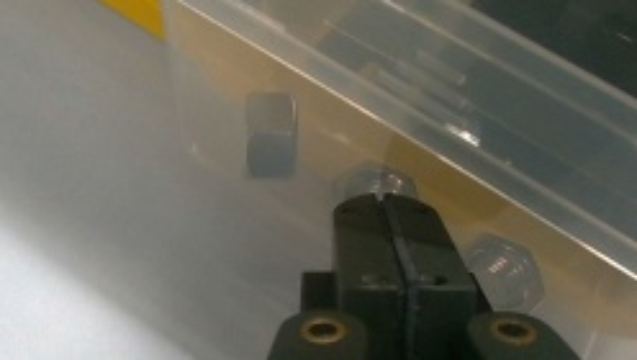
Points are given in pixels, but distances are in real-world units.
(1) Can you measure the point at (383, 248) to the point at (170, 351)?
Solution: I get 82 mm.
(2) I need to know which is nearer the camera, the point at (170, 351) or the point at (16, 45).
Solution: The point at (170, 351), it seems.
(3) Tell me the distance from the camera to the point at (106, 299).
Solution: I'd estimate 152 mm.
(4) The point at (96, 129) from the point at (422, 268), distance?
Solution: Somewhere around 135 mm.
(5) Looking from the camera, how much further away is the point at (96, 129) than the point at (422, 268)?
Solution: Roughly 99 mm.
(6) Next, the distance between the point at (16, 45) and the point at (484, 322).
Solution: 187 mm
